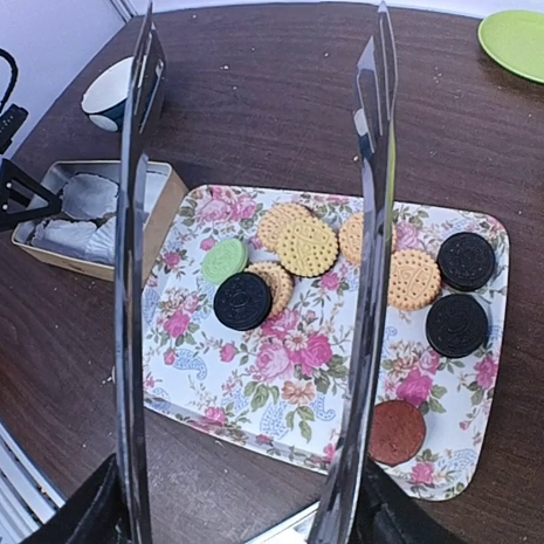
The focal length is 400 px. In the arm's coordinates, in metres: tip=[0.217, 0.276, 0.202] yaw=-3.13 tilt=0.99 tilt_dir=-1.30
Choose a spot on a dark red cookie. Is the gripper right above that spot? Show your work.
Dark red cookie: at (398, 427)
Going straight down, the gripper lands at: (338, 466)
Error right in the image ≈ 0.044 m
Error up in the image ≈ 0.021 m
Image right, in the arm's axes = (cos(yaw), sin(yaw)) = (cos(-3.13), sin(-3.13)) = (-1.000, -0.012)
Image up, in the arm's axes = (-sin(yaw), cos(yaw)) = (0.012, -1.000)
Move = error right × image right + error up × image up = 0.044 × (-1.000, -0.012) + 0.021 × (0.012, -1.000) = (-0.044, -0.022) m
Goal = tip + move = (0.217, 0.276) + (-0.044, -0.022) = (0.173, 0.254) m
Length of the move = √((-0.044)² + (-0.022)²) = 0.049 m
Lined up (within 0.02 m)? 0.049 ≥ 0.02, so no
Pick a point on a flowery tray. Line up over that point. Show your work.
Flowery tray: at (263, 388)
Going straight down, the gripper lands at: (338, 466)
Error right in the image ≈ -0.051 m
Error up in the image ≈ 0.064 m
Image right, in the arm's axes = (cos(yaw), sin(yaw)) = (cos(-3.13), sin(-3.13)) = (-1.000, -0.012)
Image up, in the arm's axes = (-sin(yaw), cos(yaw)) = (0.012, -1.000)
Move = error right × image right + error up × image up = -0.051 × (-1.000, -0.012) + 0.064 × (0.012, -1.000) = (0.052, -0.063) m
Goal = tip + move = (0.217, 0.276) + (0.052, -0.063) = (0.269, 0.213) m
Length of the move = √(0.052² + (-0.063)²) = 0.082 m
Lined up to begin with (within 0.02 m)? 0.082 ≥ 0.02, so no
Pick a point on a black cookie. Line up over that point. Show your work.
Black cookie: at (242, 303)
Going straight down, the gripper lands at: (338, 466)
Error right in the image ≈ -0.057 m
Error up in the image ≈ 0.124 m
Image right, in the arm's axes = (cos(yaw), sin(yaw)) = (cos(-3.13), sin(-3.13)) = (-1.000, -0.012)
Image up, in the arm's axes = (-sin(yaw), cos(yaw)) = (0.012, -1.000)
Move = error right × image right + error up × image up = -0.057 × (-1.000, -0.012) + 0.124 × (0.012, -1.000) = (0.058, -0.123) m
Goal = tip + move = (0.217, 0.276) + (0.058, -0.123) = (0.275, 0.153) m
Length of the move = √(0.058² + (-0.123)²) = 0.136 m
Lined up to begin with (within 0.02 m)? 0.136 ≥ 0.02, so no
